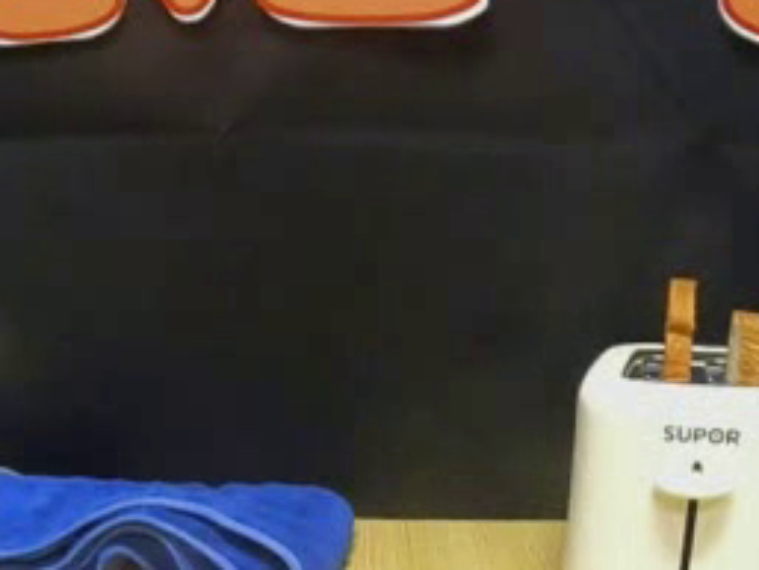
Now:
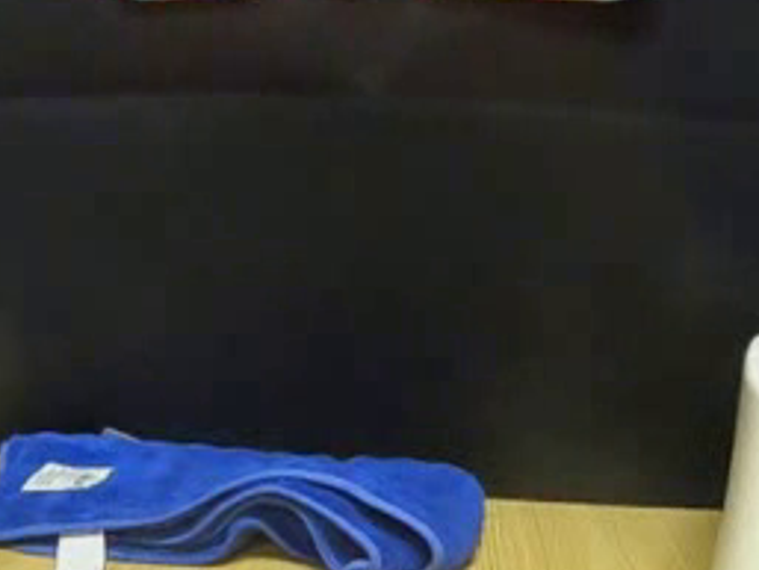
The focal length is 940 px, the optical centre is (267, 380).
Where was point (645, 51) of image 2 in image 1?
[489, 73]
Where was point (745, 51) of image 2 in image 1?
[588, 67]
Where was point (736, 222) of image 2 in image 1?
[589, 236]
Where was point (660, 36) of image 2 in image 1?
[502, 58]
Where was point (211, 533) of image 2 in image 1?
[81, 561]
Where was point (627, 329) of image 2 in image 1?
[485, 347]
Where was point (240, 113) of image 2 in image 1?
[98, 153]
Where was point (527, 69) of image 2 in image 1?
[370, 98]
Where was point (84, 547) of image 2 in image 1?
out of view
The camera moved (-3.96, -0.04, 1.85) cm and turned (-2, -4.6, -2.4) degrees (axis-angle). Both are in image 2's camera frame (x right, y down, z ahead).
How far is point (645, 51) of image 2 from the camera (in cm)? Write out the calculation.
Match in image 1: (489, 73)
Lens distortion: too large to triangulate
Depth by eye ≈ 49.9 cm
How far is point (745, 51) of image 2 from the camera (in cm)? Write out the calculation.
Match in image 1: (588, 67)
Lens distortion: too large to triangulate
Depth by eye ≈ 47.5 cm
